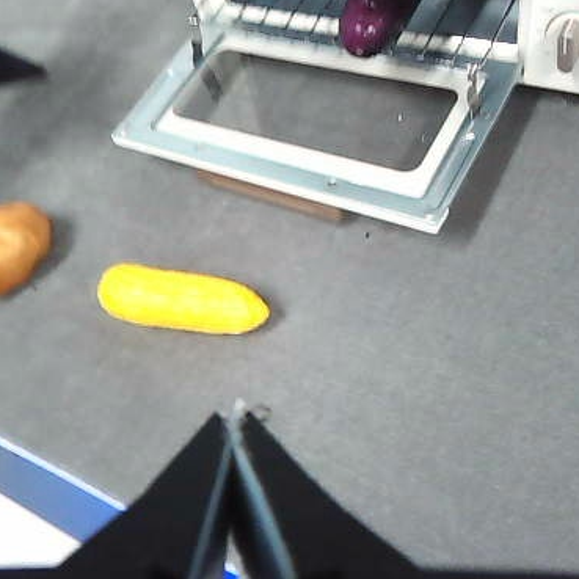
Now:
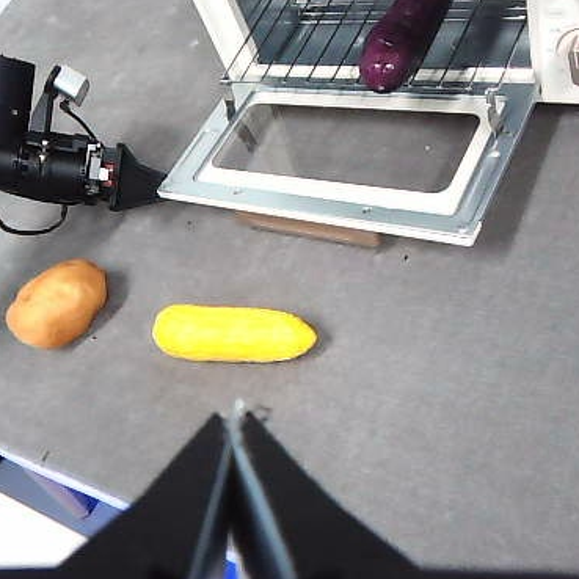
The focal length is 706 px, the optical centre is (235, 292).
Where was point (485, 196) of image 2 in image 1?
[456, 181]
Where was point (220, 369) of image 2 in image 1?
[166, 335]
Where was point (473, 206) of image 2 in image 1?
[442, 190]
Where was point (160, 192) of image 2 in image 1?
[116, 137]
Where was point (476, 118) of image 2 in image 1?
[454, 94]
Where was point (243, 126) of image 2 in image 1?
[209, 71]
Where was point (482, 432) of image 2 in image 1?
[428, 426]
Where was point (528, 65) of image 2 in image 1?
[514, 41]
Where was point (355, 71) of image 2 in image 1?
[334, 26]
